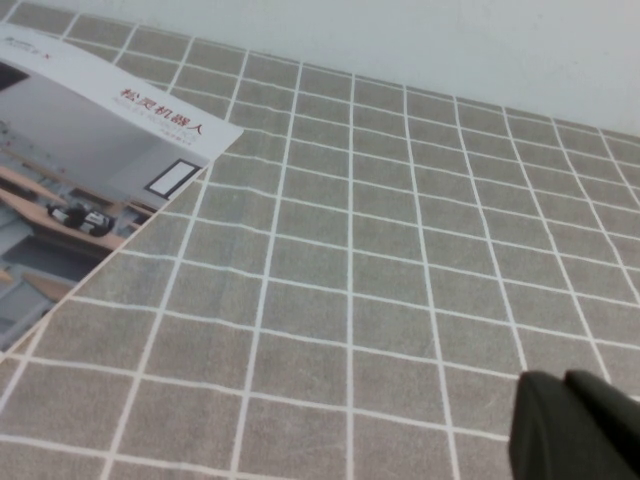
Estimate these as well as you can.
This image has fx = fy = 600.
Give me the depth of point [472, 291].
Approx. 366 mm
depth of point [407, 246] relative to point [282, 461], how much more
Approx. 130 mm
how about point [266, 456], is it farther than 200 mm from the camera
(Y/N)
Y
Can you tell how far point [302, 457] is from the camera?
Approx. 257 mm
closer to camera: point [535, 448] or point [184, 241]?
Point [535, 448]
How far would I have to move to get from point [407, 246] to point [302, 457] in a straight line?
Approx. 168 mm
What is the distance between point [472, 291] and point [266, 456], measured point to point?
Approx. 173 mm
